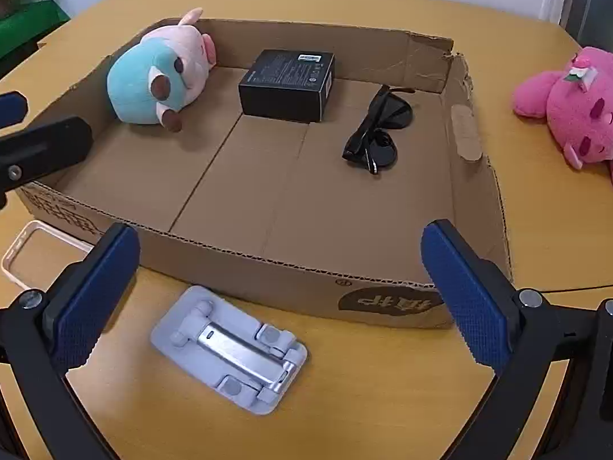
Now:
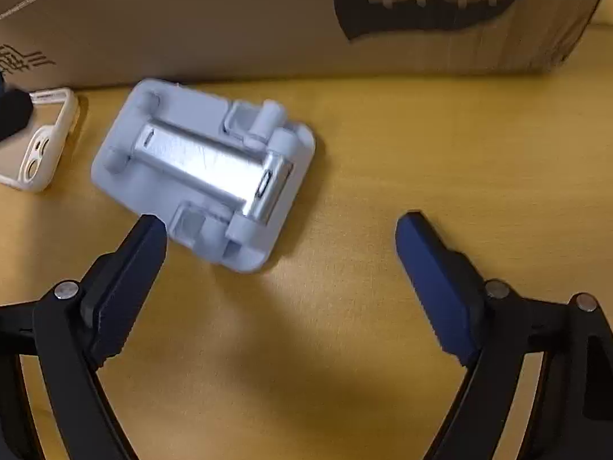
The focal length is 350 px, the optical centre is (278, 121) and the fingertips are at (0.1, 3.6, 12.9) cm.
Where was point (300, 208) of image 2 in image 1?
[293, 387]
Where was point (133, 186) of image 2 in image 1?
[190, 357]
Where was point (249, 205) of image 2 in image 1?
[272, 385]
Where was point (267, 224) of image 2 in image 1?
[279, 394]
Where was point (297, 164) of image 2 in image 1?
[298, 366]
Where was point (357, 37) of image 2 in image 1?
[343, 309]
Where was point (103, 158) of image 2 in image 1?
[167, 334]
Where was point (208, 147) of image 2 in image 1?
[247, 348]
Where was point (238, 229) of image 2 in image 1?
[265, 395]
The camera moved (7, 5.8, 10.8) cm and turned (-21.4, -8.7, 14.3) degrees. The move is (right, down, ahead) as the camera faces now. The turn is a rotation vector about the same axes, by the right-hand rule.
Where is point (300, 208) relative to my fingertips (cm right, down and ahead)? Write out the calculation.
Match in image 1: (293, 387)
Lens distortion: too large to triangulate
Depth ≈ 13.3 cm
Right of the camera = (x − centre x) × depth ÷ focal length = (300 − 278) × 13.3 ÷ 350 = 0.8 cm
Down from the camera = (y − centre y) × depth ÷ focal length = (208 − 121) × 13.3 ÷ 350 = 3.3 cm
From the fingertips = (right, down, depth) − fingertips = (0.8, 3.3, 13.3) − (0.1, 3.6, 12.9) = (0.7, -0.3, 0.4) cm
Is that point where the fingertips would close? yes
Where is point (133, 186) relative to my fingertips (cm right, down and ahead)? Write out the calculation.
Match in image 1: (190, 357)
Lens distortion: noticeable, but triangulation still works here
Without the rotation = (190, 357) rotated by (21.4, 8.7, -14.3) degrees = (290, 204)
Parallax in x = 290 − 133 = 157 px
Pixels from centre = 290 − 278 = 12 px
Depth = (focal length × move right − pixels from centre × move ahead) ÷ parallax = (350 × 7 − 12 × 10.8) ÷ 157 = (2450 − 129.6) ÷ 157 = 2320.4 ÷ 157 = 14.8 cm
Right of the camera ≈ -6.6 cm
Down from the camera ≈ 3.0 cm
From the fingertips = (right, down, depth) − fingertips = (-6.6, 3.0, 14.8) − (0.1, 3.6, 12.9) = (-6.7, -0.6, 1.9) cm
Is that point where the fingertips would close? no
